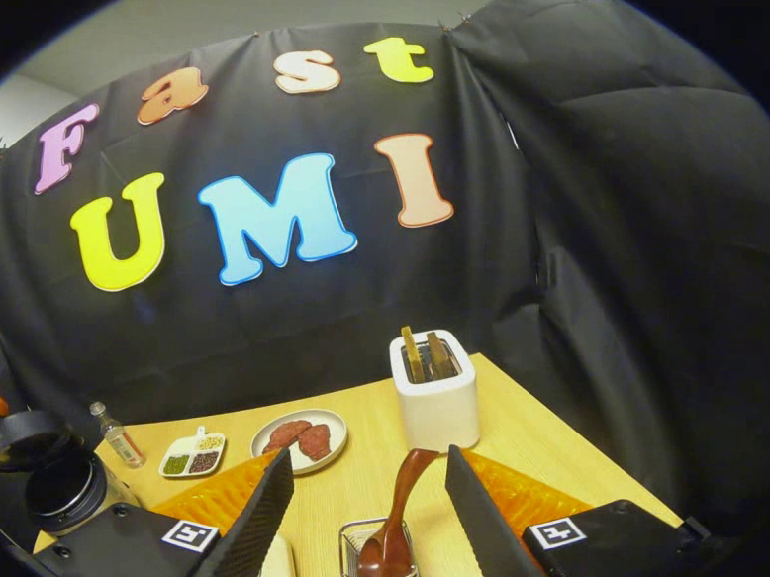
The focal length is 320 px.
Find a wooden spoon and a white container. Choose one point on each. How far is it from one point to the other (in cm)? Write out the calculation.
Wooden spoon: pixel (386, 561), depth: about 21.5 cm
White container: pixel (438, 403), depth: about 43.8 cm
Gap in the image plane: about 14.8 cm
Depth gap = 43.8 - 21.5 = 22.3 cm
Straight-line distance = sqrt(gap in the image plane^2 + depth gap^2) = sqrt(14.8^2 + 22.3^2) = 26.8 cm
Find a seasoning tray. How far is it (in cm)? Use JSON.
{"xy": [201, 445], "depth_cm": 59.7}
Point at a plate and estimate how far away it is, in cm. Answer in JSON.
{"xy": [320, 416], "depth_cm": 65.7}
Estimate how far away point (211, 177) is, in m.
0.648
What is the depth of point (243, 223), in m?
0.697
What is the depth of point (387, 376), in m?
0.899
